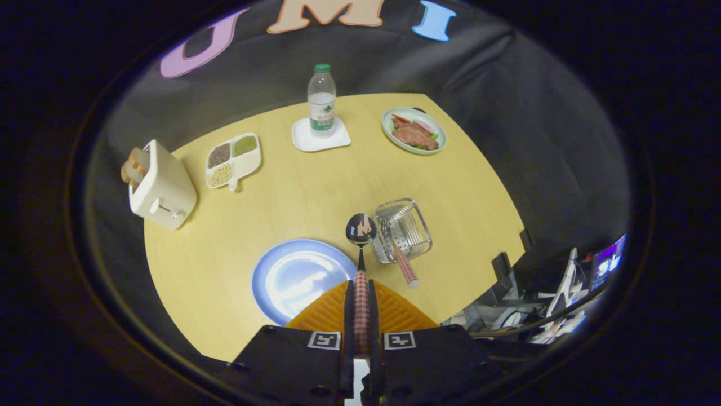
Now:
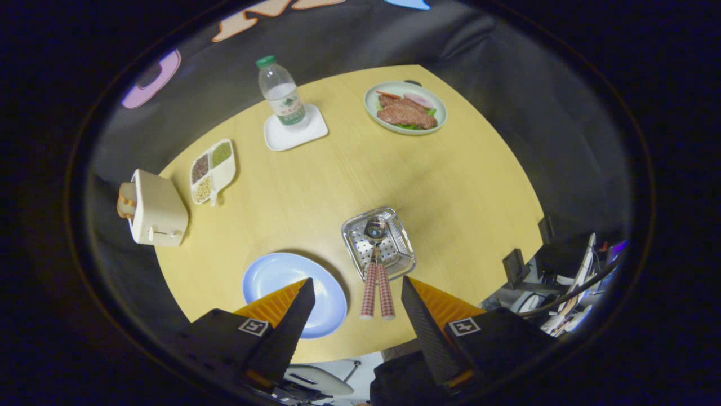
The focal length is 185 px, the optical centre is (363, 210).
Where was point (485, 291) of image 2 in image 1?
[478, 288]
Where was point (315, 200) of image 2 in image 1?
[337, 198]
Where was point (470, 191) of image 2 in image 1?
[463, 202]
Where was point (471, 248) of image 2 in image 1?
[465, 248]
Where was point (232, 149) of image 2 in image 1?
[257, 143]
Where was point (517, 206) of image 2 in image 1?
[501, 218]
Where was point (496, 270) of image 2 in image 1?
[487, 270]
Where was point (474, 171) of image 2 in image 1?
[466, 187]
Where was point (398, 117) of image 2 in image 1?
[409, 137]
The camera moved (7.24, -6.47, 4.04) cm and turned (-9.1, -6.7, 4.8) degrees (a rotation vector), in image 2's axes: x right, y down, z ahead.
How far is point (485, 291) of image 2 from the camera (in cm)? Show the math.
In image 1: (478, 288)
Lens distortion: too large to triangulate
Depth ≈ 29.9 cm
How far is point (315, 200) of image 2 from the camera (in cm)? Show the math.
In image 1: (337, 198)
Lens distortion: small
Corrected for the turn = (337, 198) rotated by (9.1, 6.7, -4.8) degrees = (356, 170)
Shift in x = 356 - 315 = 41 px
Pixels from centre = 356 - 363 = -7 px
Depth = (focal length × move right - pixels from centre × move ahead) / shift = (185 × 7.24 - (-7) × 4.04) / 41 = (1339.4 - (-28.28)) / 41 = 1367.68 / 41 = 33.4 cm
